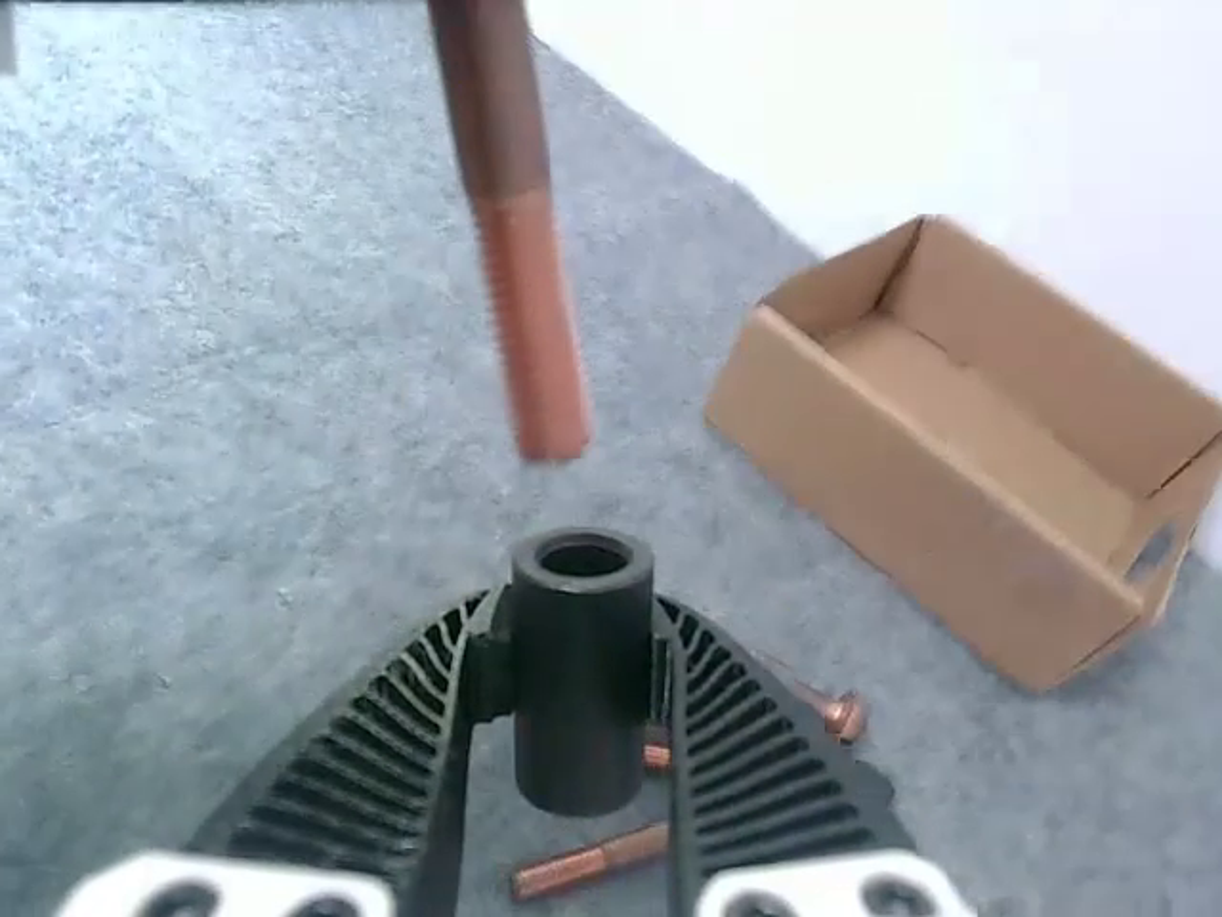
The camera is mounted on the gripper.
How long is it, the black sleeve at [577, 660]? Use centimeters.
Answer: 4 centimeters
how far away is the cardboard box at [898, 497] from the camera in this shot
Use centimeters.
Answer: 35 centimeters
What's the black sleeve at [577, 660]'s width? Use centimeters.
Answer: 2 centimeters
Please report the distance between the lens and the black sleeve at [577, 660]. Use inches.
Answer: 5 inches
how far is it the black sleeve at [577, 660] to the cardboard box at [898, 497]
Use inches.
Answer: 10 inches
